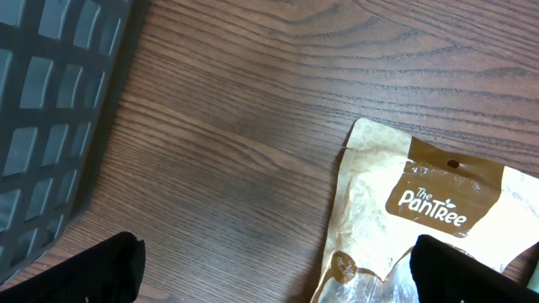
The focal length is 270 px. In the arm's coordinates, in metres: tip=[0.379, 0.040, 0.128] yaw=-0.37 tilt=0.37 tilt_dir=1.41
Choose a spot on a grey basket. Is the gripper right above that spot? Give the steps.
Grey basket: pixel (64, 37)
Going straight down, the gripper lands at: (283, 176)
Gap right in the image ≈ -0.113 m
Gap up in the image ≈ 0.088 m
Image right, in the arm's axes = (cos(yaw), sin(yaw)) = (cos(-0.37), sin(-0.37)) = (0.932, -0.362)
Image up, in the arm's axes = (-sin(yaw), cos(yaw)) = (0.362, 0.932)
Move = gap right × image right + gap up × image up = -0.113 × (0.932, -0.362) + 0.088 × (0.362, 0.932) = (-0.073, 0.123) m
Goal = tip + move = (0.379, 0.040) + (-0.073, 0.123) = (0.306, 0.163) m
Length of the move = √((-0.073)² + 0.123²) = 0.143 m
Lined up (within 0.02 m)? 0.143 ≥ 0.02, so no
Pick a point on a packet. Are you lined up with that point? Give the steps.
Packet: pixel (418, 189)
Going straight down, the gripper lands at: (283, 176)
Gap right in the image ≈ 0.102 m
Gap up in the image ≈ -0.004 m
Image right, in the arm's axes = (cos(yaw), sin(yaw)) = (cos(-0.37), sin(-0.37)) = (0.932, -0.362)
Image up, in the arm's axes = (-sin(yaw), cos(yaw)) = (0.362, 0.932)
Move = gap right × image right + gap up × image up = 0.102 × (0.932, -0.362) + (-0.004) × (0.362, 0.932) = (0.094, -0.041) m
Goal = tip + move = (0.379, 0.040) + (0.094, -0.041) = (0.473, -0.001) m
Length of the move = √(0.094² + (-0.041)²) = 0.103 m
Lined up (within 0.02 m)? 0.103 ≥ 0.02, so no
